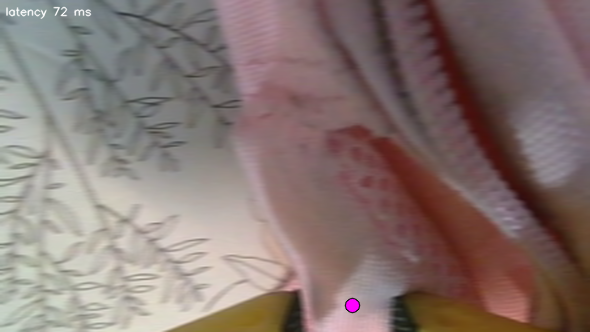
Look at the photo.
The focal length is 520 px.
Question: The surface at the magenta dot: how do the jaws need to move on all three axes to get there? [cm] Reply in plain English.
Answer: 0.1cm left, 0.2cm up and 0.0cm forward to reach the surface at the magenta dot.

